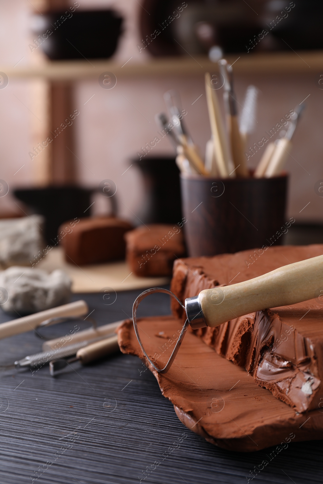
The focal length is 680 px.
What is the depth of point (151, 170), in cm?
68.0
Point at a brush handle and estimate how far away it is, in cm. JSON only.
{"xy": [217, 128], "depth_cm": 53.5}
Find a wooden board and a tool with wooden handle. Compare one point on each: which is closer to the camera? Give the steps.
Wooden board: at (99, 274), depth ≈ 64.0 cm
Tool with wooden handle: at (233, 121), depth ≈ 53.6 cm
Comparison: 53.6 < 64.0
Closer: tool with wooden handle
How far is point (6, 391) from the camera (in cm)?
43.2
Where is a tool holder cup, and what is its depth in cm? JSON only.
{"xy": [232, 213], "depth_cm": 54.8}
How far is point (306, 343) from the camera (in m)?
0.383
